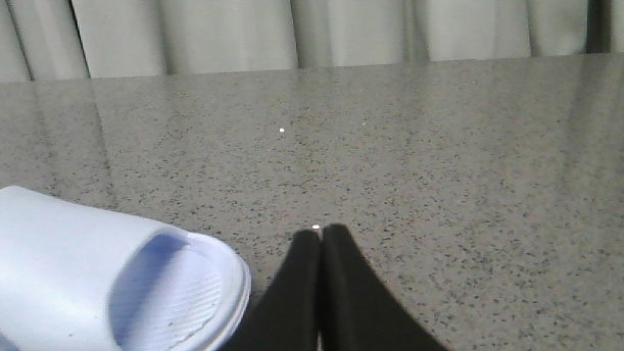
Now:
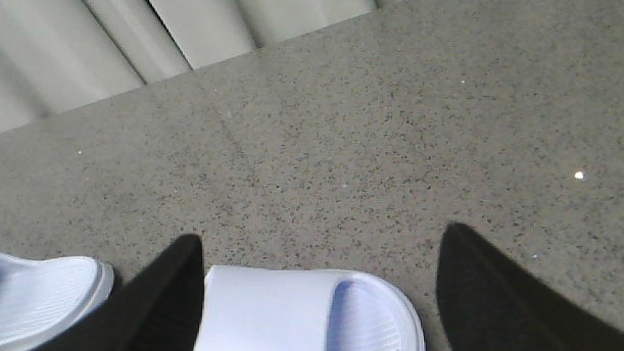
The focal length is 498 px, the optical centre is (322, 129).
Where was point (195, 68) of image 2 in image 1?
[93, 77]
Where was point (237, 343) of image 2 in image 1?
[2, 252]
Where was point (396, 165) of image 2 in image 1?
[276, 172]
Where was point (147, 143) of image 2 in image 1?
[4, 121]
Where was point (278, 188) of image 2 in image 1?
[136, 173]
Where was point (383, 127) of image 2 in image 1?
[274, 143]
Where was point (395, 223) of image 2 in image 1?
[257, 216]
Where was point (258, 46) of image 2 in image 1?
[170, 73]
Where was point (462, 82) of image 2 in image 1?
[362, 124]
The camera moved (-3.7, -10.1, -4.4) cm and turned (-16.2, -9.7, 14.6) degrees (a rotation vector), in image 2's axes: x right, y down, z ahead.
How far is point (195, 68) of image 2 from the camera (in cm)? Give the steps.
Same point in image 1: (93, 77)
Lens distortion: small
Corrected for the turn = (93, 77) rotated by (16.2, 9.7, -14.6) degrees = (156, -14)
Disparity in y = -14 - 68 = -82 px
Pixels from centre = -14 - 129 = -143 px
Depth = (focal length × move down - pixels from centre × move ahead) / disparity = (498 × (-10.1) - (-143) × (-4.4)) / (-82) = (-5029.8 - 629.2) / (-82) = -5659 / (-82) = 69.0 cm
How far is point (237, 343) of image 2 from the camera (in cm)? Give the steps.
Same point in image 1: (2, 252)
Lens distortion: small
Corrected for the turn = (2, 252) rotated by (16.2, 9.7, -14.6) degrees = (139, 163)
Disparity in y = 163 - 343 = -180 px
Pixels from centre = 163 - 129 = 34 px
Depth = (focal length × move down - pixels from centre × move ahead) / disparity = (498 × (-10.1) - 34 × (-4.4)) / (-180) = (-5029.8 - (-149.6)) / (-180) = -4880.2 / (-180) = 27.1 cm
